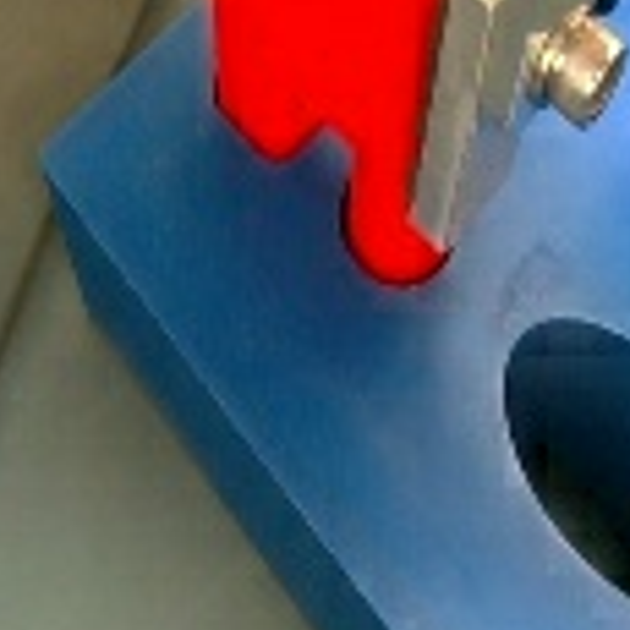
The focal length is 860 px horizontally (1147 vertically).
Give the 3D distance separating the surface at [506, 594] and the surface at [84, 441]. (Unit: m) Reply in plain English.
~0.101 m
distance camera the surface at [238, 167]
(Unit: m) Reply in plain English.
Close to 0.176 m.
What's the as-the-crow-flies distance from the surface at [238, 167] to the surface at [506, 473]? (Unit: m) Reply in plain English.
I get 0.069 m.
Distance of the surface at [227, 90] from the lens? (Unit: m) Reply in plain English.
Close to 0.172 m.
the depth at the surface at [621, 424]? (Unit: m) Reply in plain English.
0.184 m, roughly.
the depth at the surface at [506, 594]? (Unit: m) Reply in plain English.
Roughly 0.149 m.
Tell me whether the surface at [123, 556] is closer to the camera than the surface at [506, 473]. (yes/no)
no
Quick check: how far is the surface at [227, 90] from the surface at [123, 556]? (Unit: m) Reply in plain English.
Estimated: 0.081 m.
